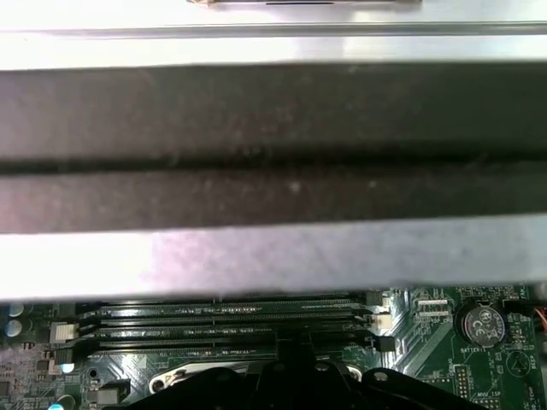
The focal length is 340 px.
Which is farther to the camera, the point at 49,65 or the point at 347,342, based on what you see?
the point at 49,65

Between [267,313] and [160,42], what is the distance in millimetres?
180

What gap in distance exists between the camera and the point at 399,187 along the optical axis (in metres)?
0.028

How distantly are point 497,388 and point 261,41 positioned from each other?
0.778 feet

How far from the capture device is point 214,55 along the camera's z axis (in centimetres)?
21.6

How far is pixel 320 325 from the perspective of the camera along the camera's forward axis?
16.7 cm

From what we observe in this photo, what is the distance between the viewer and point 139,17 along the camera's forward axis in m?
0.217

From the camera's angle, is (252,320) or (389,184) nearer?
(389,184)

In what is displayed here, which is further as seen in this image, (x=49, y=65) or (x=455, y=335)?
(x=49, y=65)

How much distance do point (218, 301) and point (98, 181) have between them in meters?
0.150

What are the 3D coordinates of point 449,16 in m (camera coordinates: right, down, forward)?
(0.118, -0.130, 0.225)

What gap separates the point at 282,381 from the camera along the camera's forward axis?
0.095 m

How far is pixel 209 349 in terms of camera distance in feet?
0.540

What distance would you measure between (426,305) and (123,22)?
24.8 cm

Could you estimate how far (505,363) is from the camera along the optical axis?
168mm

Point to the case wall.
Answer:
(273,145)

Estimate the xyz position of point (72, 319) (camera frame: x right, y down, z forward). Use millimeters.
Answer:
(-92, 50, 152)

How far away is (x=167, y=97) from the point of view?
0.027 metres
